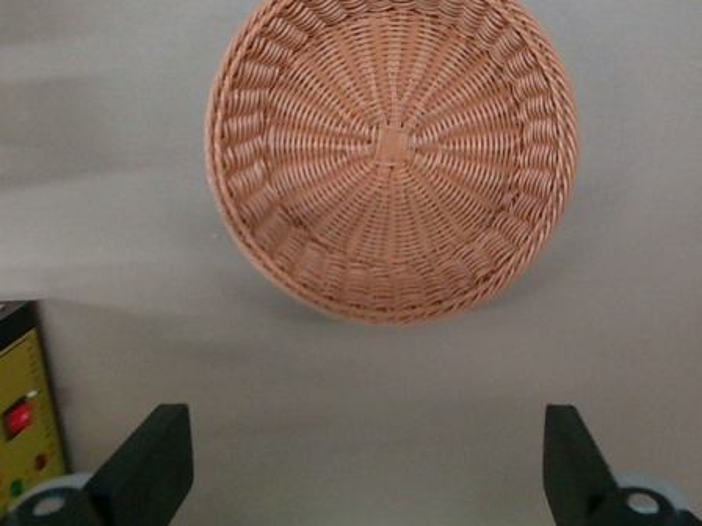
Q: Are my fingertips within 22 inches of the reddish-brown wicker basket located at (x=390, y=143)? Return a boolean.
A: True
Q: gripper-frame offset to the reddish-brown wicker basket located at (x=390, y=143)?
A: Left by 0.3 inches, up by 2.3 inches and forward by 14.6 inches
